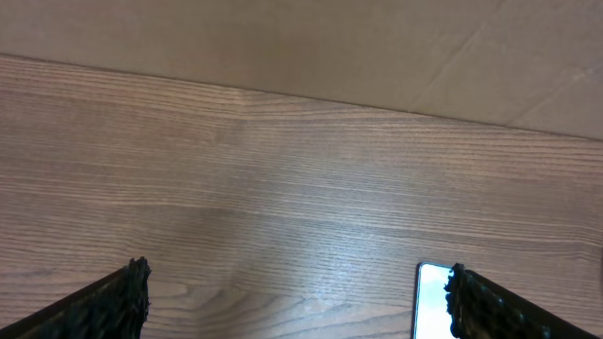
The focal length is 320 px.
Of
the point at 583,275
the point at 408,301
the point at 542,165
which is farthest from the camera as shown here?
the point at 542,165

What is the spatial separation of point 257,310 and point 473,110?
378 millimetres

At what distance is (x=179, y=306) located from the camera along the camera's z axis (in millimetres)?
348

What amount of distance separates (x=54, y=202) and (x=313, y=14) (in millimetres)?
360

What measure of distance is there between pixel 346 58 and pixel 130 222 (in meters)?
0.313

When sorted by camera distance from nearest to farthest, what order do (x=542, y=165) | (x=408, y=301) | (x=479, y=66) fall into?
(x=479, y=66) < (x=408, y=301) < (x=542, y=165)

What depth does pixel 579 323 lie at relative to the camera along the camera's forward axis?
0.380 metres

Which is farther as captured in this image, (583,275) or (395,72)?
(583,275)

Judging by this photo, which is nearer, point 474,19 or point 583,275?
point 474,19

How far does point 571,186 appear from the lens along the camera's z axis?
43.4 cm

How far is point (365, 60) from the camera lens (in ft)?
1.167

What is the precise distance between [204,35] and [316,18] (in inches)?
4.96

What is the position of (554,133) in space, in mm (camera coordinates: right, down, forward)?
(371, -52, 458)

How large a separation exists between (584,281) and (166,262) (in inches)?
20.32

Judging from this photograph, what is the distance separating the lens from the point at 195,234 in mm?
372

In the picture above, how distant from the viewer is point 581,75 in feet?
1.116

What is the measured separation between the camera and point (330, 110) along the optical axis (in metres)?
0.435

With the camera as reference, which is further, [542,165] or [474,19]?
[542,165]

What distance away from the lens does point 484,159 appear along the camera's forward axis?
1.424ft

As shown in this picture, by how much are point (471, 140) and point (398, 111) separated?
0.109 metres

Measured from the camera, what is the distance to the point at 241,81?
0.420m

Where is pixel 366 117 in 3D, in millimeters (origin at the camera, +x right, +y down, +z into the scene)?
(90, -72, 437)

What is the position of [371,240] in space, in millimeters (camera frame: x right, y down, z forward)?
(86, 87, 388)
